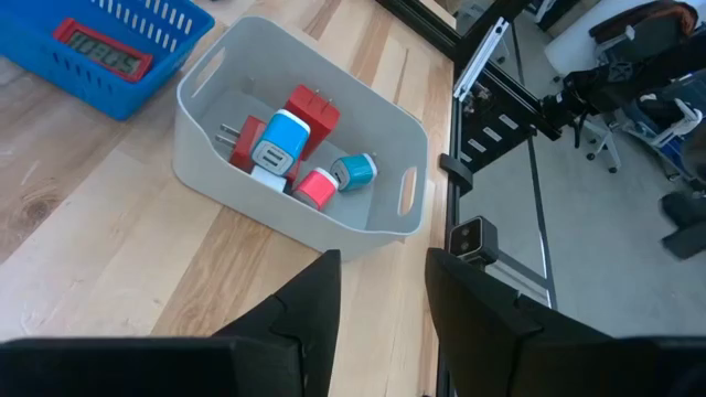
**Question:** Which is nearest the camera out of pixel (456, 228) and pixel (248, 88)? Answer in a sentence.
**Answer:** Pixel (248, 88) is in front.

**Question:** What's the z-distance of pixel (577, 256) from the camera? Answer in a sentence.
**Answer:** It's 242.6 cm away.

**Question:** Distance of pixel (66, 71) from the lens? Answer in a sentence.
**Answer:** The depth is 24.0 cm.

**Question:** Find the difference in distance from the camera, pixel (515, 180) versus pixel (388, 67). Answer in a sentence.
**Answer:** I'd say 195.1 cm.

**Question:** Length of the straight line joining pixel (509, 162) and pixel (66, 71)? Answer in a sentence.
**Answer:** I get 265.0 cm.

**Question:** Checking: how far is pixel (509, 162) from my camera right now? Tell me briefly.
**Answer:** About 254.6 cm from the camera.

